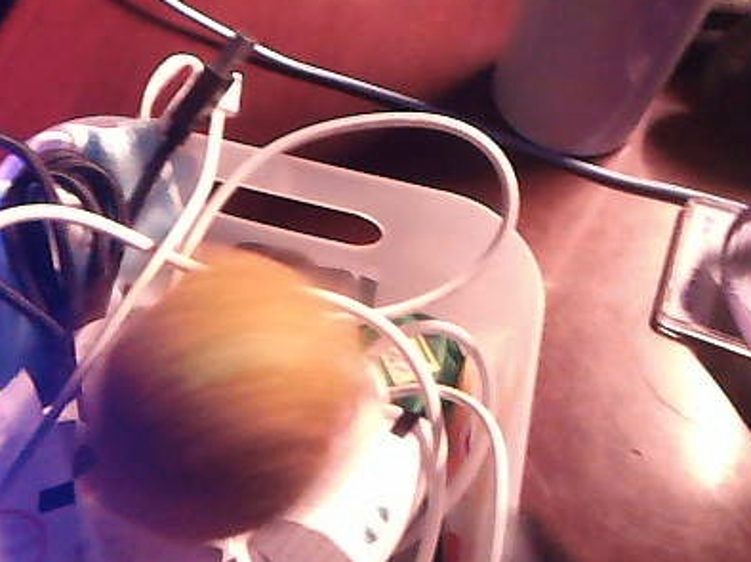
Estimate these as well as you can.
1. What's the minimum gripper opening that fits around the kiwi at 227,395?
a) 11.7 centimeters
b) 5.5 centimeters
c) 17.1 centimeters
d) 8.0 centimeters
b
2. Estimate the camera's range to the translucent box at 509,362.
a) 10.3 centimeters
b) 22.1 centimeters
b
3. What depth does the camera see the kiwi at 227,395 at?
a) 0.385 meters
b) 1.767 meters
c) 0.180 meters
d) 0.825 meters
c
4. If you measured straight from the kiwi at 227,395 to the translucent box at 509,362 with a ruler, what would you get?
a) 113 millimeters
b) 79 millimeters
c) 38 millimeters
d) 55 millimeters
b
